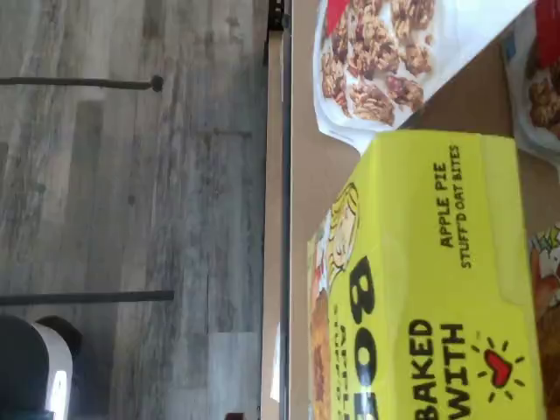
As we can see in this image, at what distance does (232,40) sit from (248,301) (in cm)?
59.4

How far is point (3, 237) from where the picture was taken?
1.029 metres

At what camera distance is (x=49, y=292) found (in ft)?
3.281

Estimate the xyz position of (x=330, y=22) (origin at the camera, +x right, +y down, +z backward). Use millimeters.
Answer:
(25, -116, -311)

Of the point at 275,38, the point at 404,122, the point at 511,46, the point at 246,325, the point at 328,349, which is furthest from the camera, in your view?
the point at 275,38

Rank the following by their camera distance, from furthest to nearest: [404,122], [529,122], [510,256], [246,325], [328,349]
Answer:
[246,325] > [529,122] > [404,122] > [328,349] > [510,256]

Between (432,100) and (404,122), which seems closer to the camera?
(404,122)

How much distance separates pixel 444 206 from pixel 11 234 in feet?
3.427

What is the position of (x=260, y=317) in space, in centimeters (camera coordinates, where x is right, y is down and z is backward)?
(-5.2, 18.8, -101.5)

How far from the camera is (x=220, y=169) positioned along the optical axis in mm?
1102

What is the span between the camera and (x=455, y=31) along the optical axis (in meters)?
0.217

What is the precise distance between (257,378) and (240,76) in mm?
644

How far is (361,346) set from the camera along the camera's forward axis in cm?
17.4

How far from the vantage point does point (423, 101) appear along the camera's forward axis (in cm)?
25.6

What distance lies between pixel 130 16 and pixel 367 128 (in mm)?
1066

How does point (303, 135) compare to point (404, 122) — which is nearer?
point (404, 122)

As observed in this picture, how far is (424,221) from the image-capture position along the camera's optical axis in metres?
0.165

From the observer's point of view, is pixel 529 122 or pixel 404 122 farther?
pixel 529 122

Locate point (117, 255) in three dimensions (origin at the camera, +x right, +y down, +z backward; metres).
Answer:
(-0.331, 0.069, -1.031)

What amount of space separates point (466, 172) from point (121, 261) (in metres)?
0.942

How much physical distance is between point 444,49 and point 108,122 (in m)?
1.005

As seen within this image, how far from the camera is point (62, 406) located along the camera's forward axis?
68.4cm

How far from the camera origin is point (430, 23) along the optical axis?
226mm
